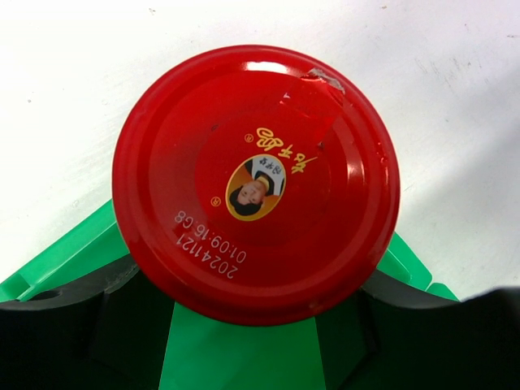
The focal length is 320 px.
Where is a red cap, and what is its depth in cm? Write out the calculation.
Location: (255, 183)
Opposite edges: (113, 185), (398, 185)
Apparent size = 398 - 113 = 285 px
Real size ≈ 6.4 cm
Depth = focal length × real size / apparent size = 320 × 6.4 / 285 = 7.2 cm
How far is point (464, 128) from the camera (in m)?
0.25
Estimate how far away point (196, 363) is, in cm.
17.0
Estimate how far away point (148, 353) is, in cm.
10.4
